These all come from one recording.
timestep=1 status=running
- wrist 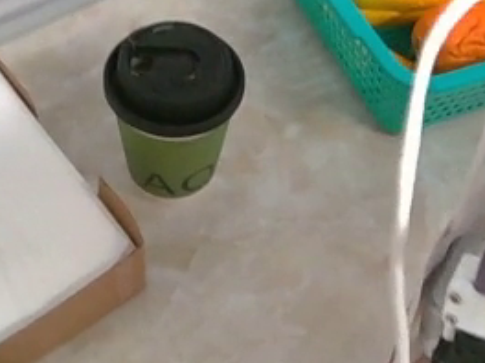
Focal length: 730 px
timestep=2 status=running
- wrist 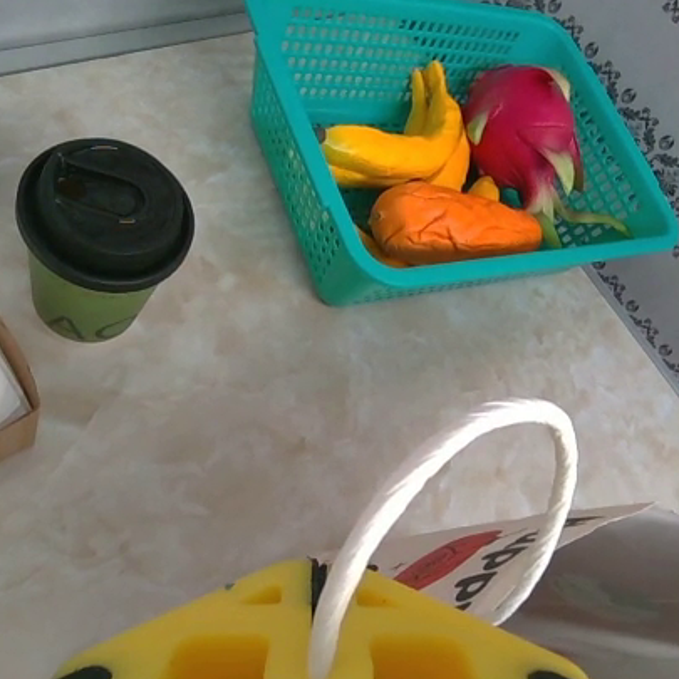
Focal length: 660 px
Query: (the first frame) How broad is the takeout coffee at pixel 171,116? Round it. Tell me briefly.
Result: For the takeout coffee at pixel 171,116, the width is 3 in.
